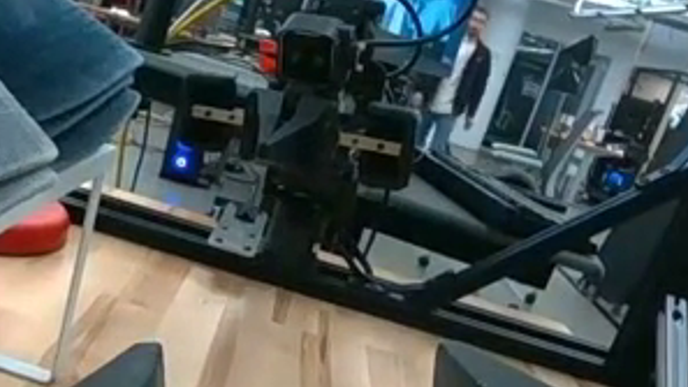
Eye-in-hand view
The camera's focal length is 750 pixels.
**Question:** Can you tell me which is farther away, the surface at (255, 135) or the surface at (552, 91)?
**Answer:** The surface at (552, 91)

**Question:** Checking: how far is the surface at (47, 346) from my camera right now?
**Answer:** 50.9 cm

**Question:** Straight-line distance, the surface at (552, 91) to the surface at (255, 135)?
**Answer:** 275.8 cm

